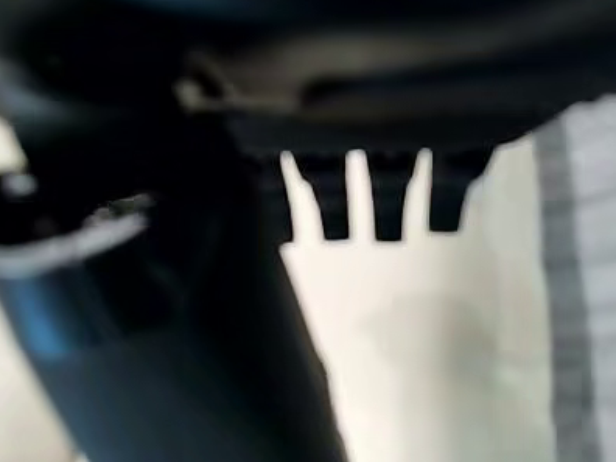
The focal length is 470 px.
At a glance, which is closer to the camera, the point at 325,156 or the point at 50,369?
the point at 50,369

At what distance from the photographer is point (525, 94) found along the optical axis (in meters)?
0.058

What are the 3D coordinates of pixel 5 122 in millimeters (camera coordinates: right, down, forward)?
(-40, -14, 70)

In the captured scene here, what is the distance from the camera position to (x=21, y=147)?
0.072m

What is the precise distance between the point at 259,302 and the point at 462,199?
64 millimetres

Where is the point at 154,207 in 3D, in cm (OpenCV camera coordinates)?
(-2.1, -0.3, 7.0)

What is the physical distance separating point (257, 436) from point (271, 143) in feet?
0.170

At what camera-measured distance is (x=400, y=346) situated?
40.2 centimetres

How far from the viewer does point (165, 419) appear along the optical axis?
8.0cm

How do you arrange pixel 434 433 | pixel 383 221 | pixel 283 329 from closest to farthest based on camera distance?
1. pixel 283 329
2. pixel 383 221
3. pixel 434 433

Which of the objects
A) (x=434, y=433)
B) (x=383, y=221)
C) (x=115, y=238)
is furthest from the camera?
(x=434, y=433)

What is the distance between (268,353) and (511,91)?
0.058 meters

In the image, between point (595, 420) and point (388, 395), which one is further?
point (595, 420)

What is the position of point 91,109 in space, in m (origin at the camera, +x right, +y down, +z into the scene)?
(-0.027, -0.015, 0.066)

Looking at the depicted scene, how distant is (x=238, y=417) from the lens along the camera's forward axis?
0.083 m

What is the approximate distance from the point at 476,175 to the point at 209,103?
0.222 feet

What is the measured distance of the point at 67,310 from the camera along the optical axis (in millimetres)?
69

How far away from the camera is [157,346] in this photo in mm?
74

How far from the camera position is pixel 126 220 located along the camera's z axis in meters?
0.069

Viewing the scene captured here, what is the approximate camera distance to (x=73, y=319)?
0.229 ft

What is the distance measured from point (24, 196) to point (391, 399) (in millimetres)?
358

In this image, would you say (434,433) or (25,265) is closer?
(25,265)

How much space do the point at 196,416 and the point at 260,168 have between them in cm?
4.6
